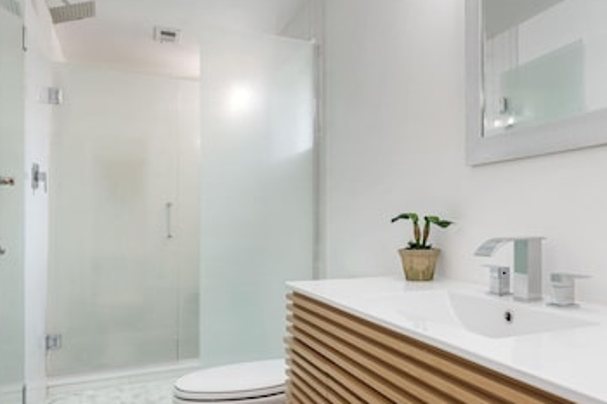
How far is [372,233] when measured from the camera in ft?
7.07

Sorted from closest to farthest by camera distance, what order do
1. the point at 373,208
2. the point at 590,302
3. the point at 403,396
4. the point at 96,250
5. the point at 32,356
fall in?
1. the point at 403,396
2. the point at 590,302
3. the point at 373,208
4. the point at 32,356
5. the point at 96,250

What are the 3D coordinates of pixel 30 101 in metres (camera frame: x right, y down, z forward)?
(-1.41, -0.52, 3.03)

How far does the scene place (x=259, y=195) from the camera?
2.57 meters

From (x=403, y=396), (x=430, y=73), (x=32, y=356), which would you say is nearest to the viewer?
(x=403, y=396)

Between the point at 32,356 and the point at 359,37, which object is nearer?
the point at 359,37

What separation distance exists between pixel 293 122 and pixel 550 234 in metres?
1.71

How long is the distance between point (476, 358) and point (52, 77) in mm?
3669

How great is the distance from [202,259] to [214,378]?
2.06ft

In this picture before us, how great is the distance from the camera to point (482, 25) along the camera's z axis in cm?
148

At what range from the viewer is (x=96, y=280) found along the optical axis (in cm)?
387

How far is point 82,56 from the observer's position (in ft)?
13.5

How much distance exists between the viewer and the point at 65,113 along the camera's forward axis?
3833 mm

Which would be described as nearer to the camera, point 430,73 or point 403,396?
point 403,396

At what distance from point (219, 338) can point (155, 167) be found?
1.94 meters

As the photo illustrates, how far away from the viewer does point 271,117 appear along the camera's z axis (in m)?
2.63

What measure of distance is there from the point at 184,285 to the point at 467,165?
293 centimetres

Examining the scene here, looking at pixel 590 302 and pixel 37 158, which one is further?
pixel 37 158

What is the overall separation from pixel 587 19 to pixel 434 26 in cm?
70

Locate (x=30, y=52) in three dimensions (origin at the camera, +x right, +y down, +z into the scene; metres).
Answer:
(-1.39, -0.77, 2.99)

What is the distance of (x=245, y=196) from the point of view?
2.55 m

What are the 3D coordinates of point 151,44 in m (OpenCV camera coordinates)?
(-0.99, -1.07, 3.76)

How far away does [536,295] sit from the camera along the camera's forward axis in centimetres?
112
